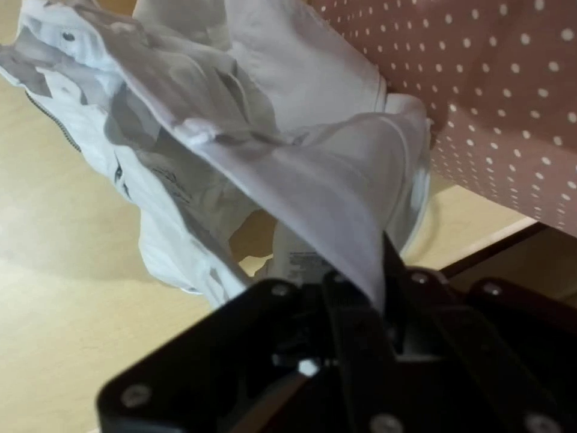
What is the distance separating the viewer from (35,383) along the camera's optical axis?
49.5 centimetres

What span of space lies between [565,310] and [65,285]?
473 millimetres

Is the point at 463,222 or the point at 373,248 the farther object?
the point at 463,222

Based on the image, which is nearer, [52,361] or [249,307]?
[249,307]

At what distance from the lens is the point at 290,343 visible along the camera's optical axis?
0.122 metres

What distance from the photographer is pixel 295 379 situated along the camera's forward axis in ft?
0.407

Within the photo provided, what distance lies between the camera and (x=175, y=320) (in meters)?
0.507

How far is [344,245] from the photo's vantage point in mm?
135

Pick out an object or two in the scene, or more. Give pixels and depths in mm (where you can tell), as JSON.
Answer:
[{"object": "table", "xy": [42, 241], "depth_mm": 450}, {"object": "white garment", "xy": [307, 174]}, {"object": "basket", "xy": [529, 101]}]

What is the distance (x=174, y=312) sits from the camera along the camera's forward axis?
1.653ft

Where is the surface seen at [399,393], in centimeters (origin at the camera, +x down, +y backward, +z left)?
(3.1, -7.7, -1.9)

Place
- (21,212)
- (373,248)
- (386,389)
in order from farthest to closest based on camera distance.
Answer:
(21,212) → (373,248) → (386,389)

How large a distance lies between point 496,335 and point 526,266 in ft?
3.026

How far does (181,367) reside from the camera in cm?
9.1

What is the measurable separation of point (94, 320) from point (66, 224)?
115 mm

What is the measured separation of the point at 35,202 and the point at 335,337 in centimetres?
43.4

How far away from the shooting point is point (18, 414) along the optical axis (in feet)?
1.648

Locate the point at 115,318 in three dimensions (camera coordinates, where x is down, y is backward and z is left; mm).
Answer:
(114, -491, 195)
